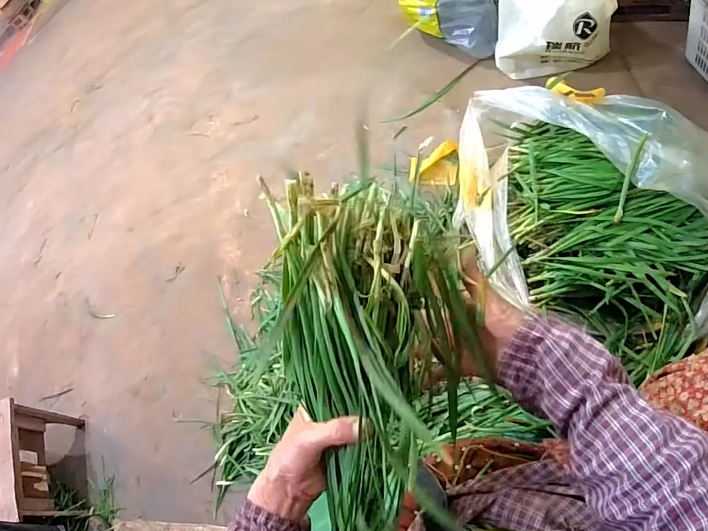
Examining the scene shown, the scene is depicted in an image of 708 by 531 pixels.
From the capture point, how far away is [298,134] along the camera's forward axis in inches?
45.63

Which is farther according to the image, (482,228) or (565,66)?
(565,66)

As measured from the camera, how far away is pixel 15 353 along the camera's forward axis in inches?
50.27

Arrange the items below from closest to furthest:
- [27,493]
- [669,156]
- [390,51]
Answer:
[669,156]
[27,493]
[390,51]

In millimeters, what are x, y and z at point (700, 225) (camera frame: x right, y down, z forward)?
(536, -65, 527)

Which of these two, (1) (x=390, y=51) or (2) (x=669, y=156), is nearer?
(2) (x=669, y=156)

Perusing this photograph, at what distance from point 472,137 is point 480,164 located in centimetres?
5.5

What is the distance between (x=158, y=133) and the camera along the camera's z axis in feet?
4.63

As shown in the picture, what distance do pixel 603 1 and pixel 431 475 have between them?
2.829 feet

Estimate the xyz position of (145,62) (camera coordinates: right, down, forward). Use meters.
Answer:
(-0.902, -0.892, 1.629)

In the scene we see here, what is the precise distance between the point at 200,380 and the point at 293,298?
0.74m

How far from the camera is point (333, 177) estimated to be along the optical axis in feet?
3.45

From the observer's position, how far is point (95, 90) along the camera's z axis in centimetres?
174.5

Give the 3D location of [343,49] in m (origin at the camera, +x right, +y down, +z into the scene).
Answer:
(-0.032, -0.644, 1.208)

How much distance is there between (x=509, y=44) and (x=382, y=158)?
1.354 ft

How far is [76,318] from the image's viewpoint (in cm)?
118.9

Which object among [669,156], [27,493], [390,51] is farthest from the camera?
[390,51]

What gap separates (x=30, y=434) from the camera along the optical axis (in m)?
0.87

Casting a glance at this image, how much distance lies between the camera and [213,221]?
3.756 feet

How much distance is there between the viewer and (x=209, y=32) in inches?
60.86

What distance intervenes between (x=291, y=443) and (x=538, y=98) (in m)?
0.67

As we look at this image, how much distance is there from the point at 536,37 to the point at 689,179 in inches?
19.14
